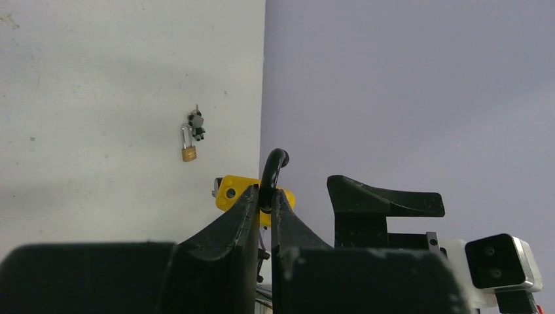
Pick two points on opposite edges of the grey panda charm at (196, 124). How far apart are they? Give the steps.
True size ~ 6.1 cm
Edge pixels: (192, 111), (202, 139)
Size in the image = sqrt((202 - 192)**2 + (139 - 111)**2) = 30 px
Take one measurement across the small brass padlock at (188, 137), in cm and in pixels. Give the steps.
True size ~ 7.3 cm
Edge pixels: (188, 124), (189, 161)
Size in the image = sqrt((189 - 188)**2 + (161 - 124)**2) = 37 px
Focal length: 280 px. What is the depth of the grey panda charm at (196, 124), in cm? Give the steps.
Distance from the camera = focal length * true size / size in the image = 280 * 6.1 / 30 = 56.9 cm
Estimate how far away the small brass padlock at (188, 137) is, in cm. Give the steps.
Distance from the camera = focal length * true size / size in the image = 280 * 7.3 / 37 = 55.2 cm
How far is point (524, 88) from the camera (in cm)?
63.0
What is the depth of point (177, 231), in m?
0.564
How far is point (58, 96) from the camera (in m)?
0.350
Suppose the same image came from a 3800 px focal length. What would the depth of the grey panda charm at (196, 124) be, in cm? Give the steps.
Distance from the camera = focal length * true size / size in the image = 3800 * 6.1 / 30 = 772.7 cm
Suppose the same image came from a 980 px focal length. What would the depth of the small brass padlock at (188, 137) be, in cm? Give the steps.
Distance from the camera = focal length * true size / size in the image = 980 * 7.3 / 37 = 193.4 cm
